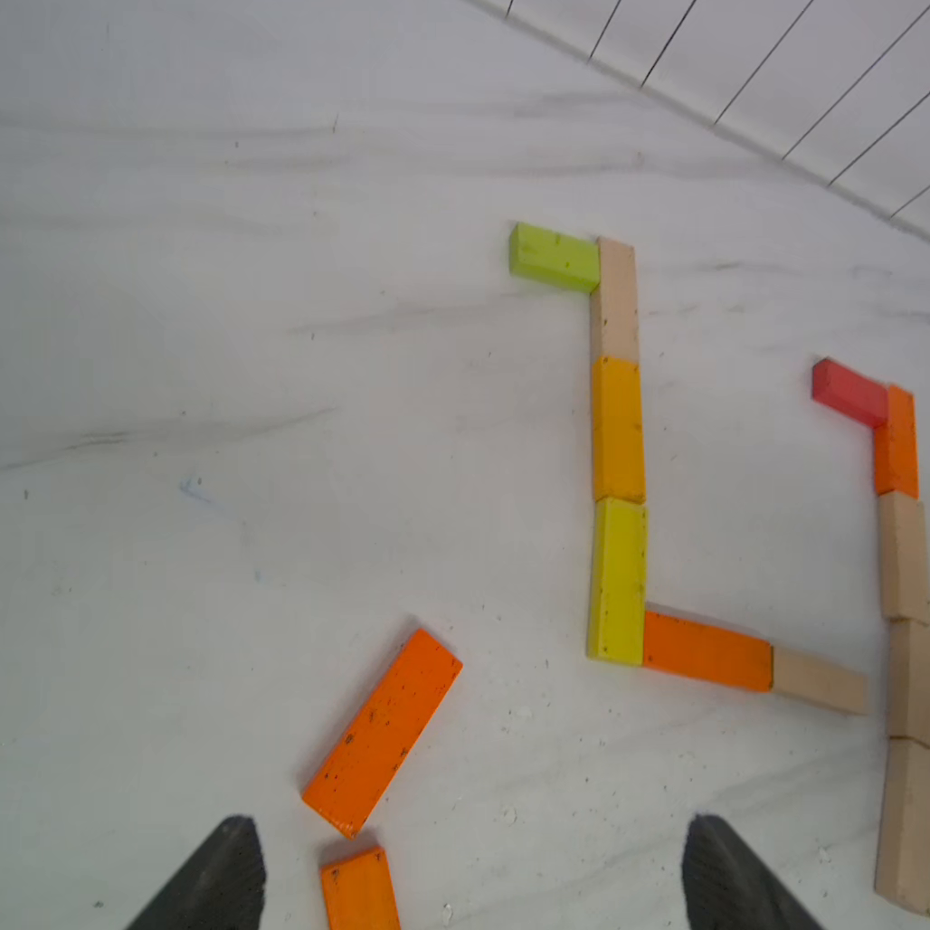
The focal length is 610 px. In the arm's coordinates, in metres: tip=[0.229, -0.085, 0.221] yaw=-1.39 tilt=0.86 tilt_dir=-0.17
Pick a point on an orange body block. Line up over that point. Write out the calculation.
Orange body block: pixel (708, 653)
Going straight down, the gripper lands at: (292, 759)
Error right in the picture ≈ 0.230 m
Error up in the picture ≈ 0.048 m
Picture right, in the arm's axes = (cos(yaw), sin(yaw)) = (cos(-1.39), sin(-1.39)) = (0.180, -0.984)
Picture up, in the arm's axes = (-sin(yaw), cos(yaw)) = (0.984, 0.180)
Move = error right · picture right + error up · picture up = 0.230 · (0.180, -0.984) + 0.048 · (0.984, 0.180) = (0.089, -0.218) m
Goal = tip + move = (0.229, -0.085) + (0.089, -0.218) = (0.318, -0.303) m
Length of the move = √(0.089² + (-0.218)²) = 0.235 m
Lined up before moving (within 0.02 m)? 0.235 ≥ 0.02, so no
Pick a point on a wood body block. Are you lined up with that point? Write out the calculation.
Wood body block: pixel (817, 681)
Going straight down, the gripper lands at: (292, 759)
Error right in the picture ≈ 0.309 m
Error up in the picture ≈ 0.035 m
Picture right, in the arm's axes = (cos(yaw), sin(yaw)) = (cos(-1.39), sin(-1.39)) = (0.180, -0.984)
Picture up, in the arm's axes = (-sin(yaw), cos(yaw)) = (0.984, 0.180)
Move = error right · picture right + error up · picture up = 0.309 · (0.180, -0.984) + 0.035 · (0.984, 0.180) = (0.090, -0.298) m
Goal = tip + move = (0.229, -0.085) + (0.090, -0.298) = (0.319, -0.383) m
Length of the move = √(0.090² + (-0.298)²) = 0.311 m
Lined up (within 0.02 m)? 0.311 ≥ 0.02, so no
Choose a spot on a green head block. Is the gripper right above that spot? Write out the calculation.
Green head block: pixel (555, 256)
Going straight down, the gripper lands at: (292, 759)
Error right in the picture ≈ 0.143 m
Error up in the picture ≈ 0.282 m
Picture right, in the arm's axes = (cos(yaw), sin(yaw)) = (cos(-1.39), sin(-1.39)) = (0.180, -0.984)
Picture up, in the arm's axes = (-sin(yaw), cos(yaw)) = (0.984, 0.180)
Move = error right · picture right + error up · picture up = 0.143 · (0.180, -0.984) + 0.282 · (0.984, 0.180) = (0.303, -0.090) m
Goal = tip + move = (0.229, -0.085) + (0.303, -0.090) = (0.532, -0.175) m
Length of the move = √(0.303² + (-0.090)²) = 0.316 m
Lined up (within 0.02 m)? 0.316 ≥ 0.02, so no
